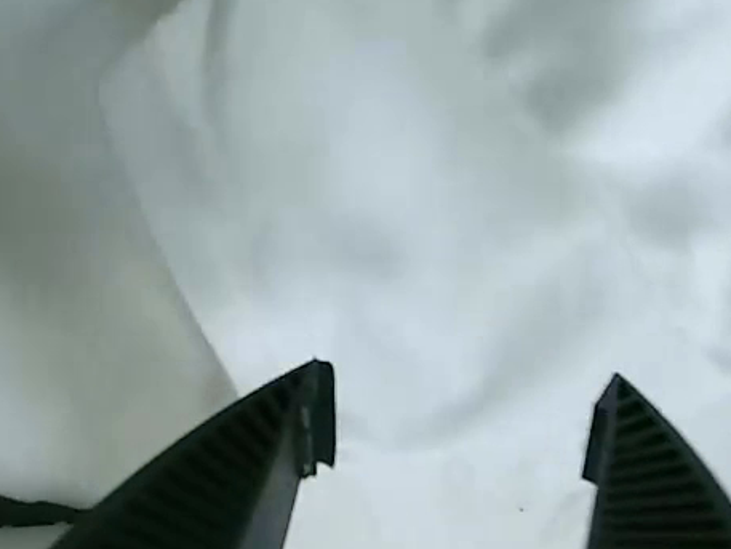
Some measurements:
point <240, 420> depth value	115 mm.
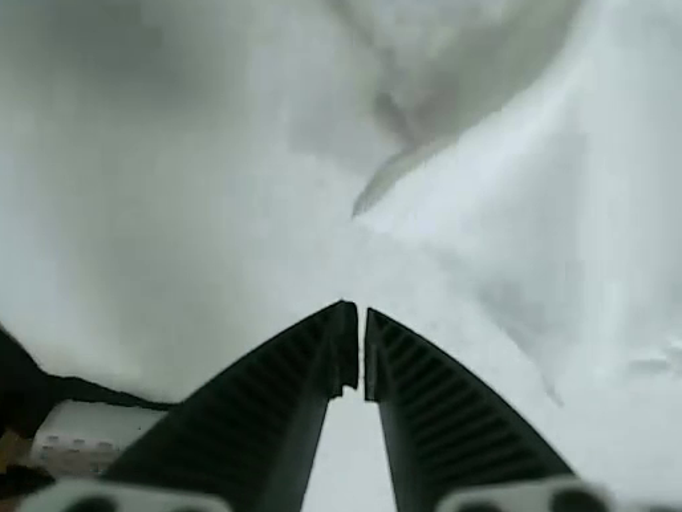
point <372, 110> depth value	164 mm.
